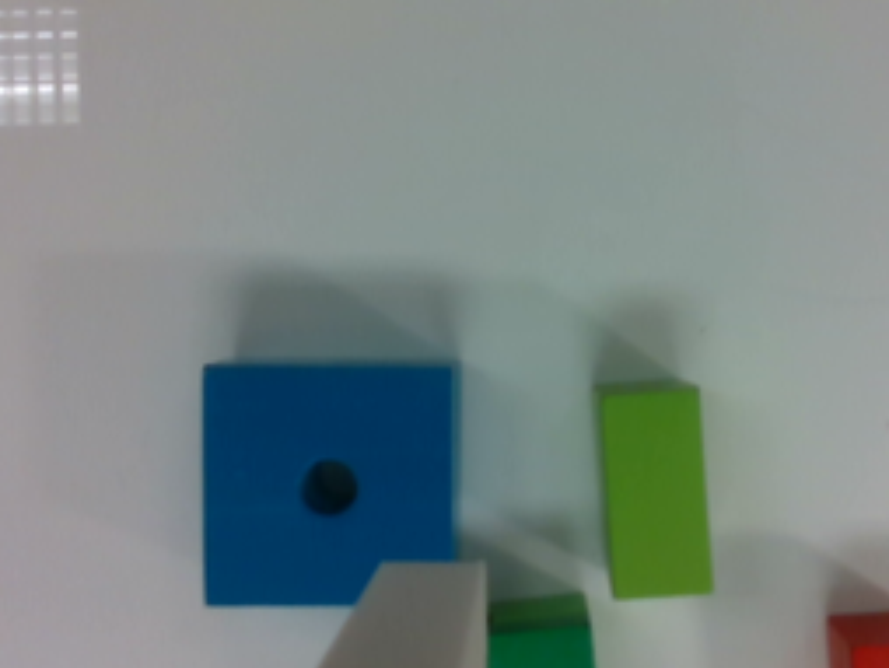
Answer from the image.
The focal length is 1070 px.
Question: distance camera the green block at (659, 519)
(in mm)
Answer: 305 mm

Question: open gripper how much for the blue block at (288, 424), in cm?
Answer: 7.0 cm

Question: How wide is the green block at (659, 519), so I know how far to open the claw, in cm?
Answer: 2.8 cm

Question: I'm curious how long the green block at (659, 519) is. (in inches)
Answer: 2.4 in

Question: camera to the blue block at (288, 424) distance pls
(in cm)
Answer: 30.2 cm

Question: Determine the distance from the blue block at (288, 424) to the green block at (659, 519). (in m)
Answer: 0.108 m

